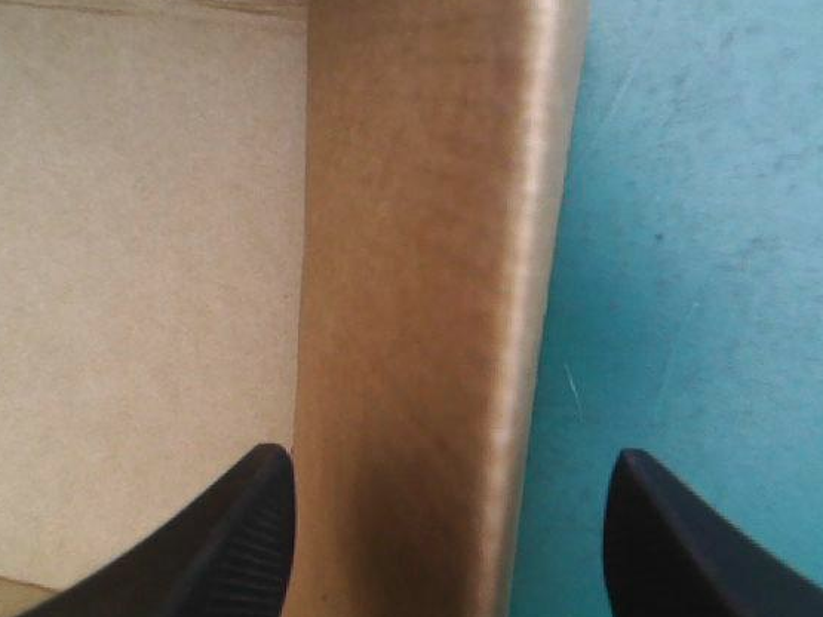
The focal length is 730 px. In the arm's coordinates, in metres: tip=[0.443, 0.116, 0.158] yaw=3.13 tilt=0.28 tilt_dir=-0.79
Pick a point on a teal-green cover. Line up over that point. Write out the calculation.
Teal-green cover: pixel (731, 325)
Going straight down, the gripper lands at: (499, 388)
Offset right in the image ≈ 0.055 m
Offset up in the image ≈ 0.020 m
Image right, in the arm's axes = (cos(yaw), sin(yaw)) = (cos(3.13), sin(3.13)) = (-1.000, 0.012)
Image up, in the arm's axes = (-sin(yaw), cos(yaw)) = (-0.012, -1.000)
Move = offset right × image right + offset up × image up = 0.055 × (-1.000, 0.012) + 0.020 × (-0.012, -1.000) = (-0.055, -0.019) m
New position = tip + move = (0.443, 0.116) + (-0.055, -0.019) = (0.388, 0.097) m
Distance to move = √((-0.055)² + (-0.019)²) = 0.058 m
Lined up already (within 0.02 m)? 0.058 ≥ 0.02, so no
